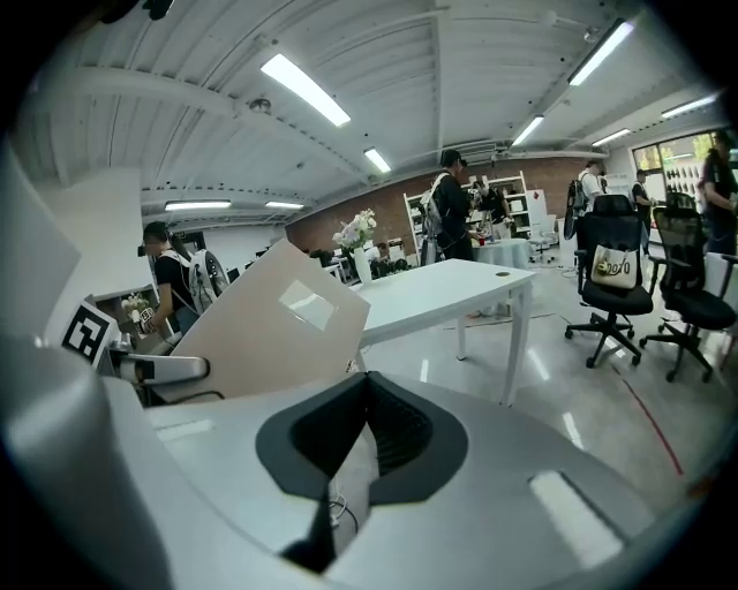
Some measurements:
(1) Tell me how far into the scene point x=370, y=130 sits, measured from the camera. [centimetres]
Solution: 236.0
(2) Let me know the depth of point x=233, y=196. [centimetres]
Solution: 285.3
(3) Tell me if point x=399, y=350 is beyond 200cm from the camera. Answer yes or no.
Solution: No.
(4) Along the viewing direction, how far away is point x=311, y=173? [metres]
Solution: 3.436
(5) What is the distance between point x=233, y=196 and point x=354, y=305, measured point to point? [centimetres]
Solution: 424.7
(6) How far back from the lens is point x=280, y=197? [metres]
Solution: 4.023
